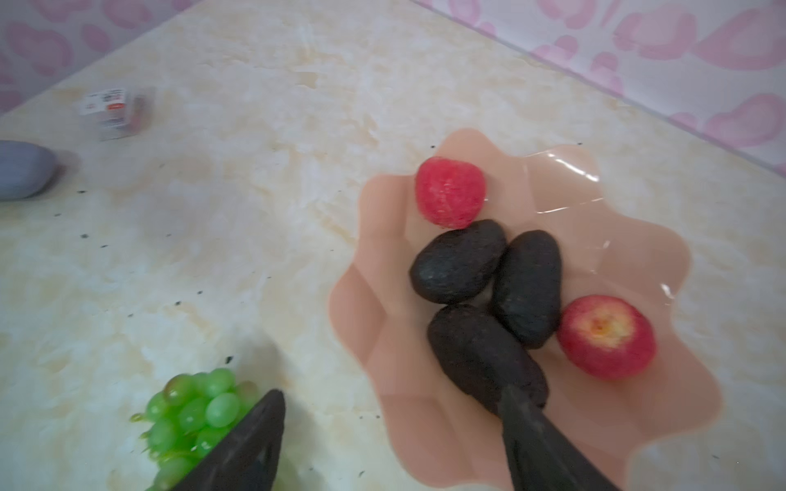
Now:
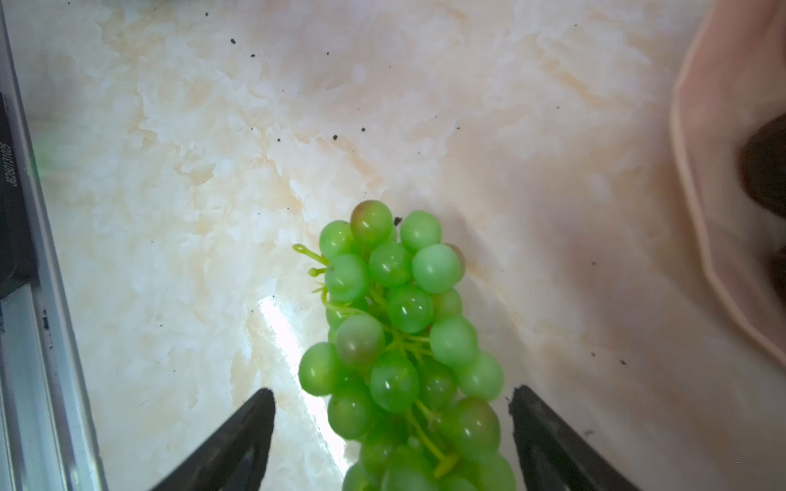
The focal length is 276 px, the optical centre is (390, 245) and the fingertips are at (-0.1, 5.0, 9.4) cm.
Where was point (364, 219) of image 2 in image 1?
[173, 390]
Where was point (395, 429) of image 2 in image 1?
out of view
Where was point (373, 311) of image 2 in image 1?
[186, 451]
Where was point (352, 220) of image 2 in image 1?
[165, 392]
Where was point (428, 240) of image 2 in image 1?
[221, 389]
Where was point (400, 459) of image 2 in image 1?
out of view
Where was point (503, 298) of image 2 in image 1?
[304, 396]
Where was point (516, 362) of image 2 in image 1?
[314, 439]
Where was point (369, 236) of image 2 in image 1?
[177, 401]
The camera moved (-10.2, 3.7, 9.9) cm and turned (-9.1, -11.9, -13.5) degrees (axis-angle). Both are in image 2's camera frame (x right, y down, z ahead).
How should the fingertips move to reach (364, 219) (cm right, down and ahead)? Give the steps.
Match in image 1: (173, 390)
Lens distortion: small
Corrected for the turn = (173, 390) rotated by (9.1, 11.9, 13.5) degrees = (244, 286)
Disparity in x = 244 - 364 = -120 px
Pixels from centre = 244 - 390 = -146 px
Depth = (focal length * move right - pixels from centre * move ahead) / disparity = (276 * (-10.2) - (-146) * 9.9) / (-120) = (-2815.2 - (-1445.4)) / (-120) = -1369.8 / (-120) = 11.4 cm
Right of the camera = (x - centre x) * depth / focal length = (364 - 390) * 11.4 / 276 = -1.1 cm
Down from the camera = (y - centre y) * depth / focal length = (219 - 245) * 11.4 / 276 = -1.1 cm
Offset = (right, down, depth) - fingertips = (-1.1, -1.1, 11.4) - (-0.1, 5.0, 9.4) = (-1.0, -6.1, 2.0) cm
Between the fingers? no
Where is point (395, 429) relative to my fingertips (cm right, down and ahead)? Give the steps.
Match in image 1: out of view, so can't triangulate
Depth: about 10.0 cm
Right of the camera: about 0.2 cm
Down from the camera: about 6.3 cm
Offset = (right, down, depth) - fingertips = (0.2, 6.3, 10.0) - (-0.1, 5.0, 9.4) = (0.3, 1.3, 0.6) cm
Between the fingers? maybe
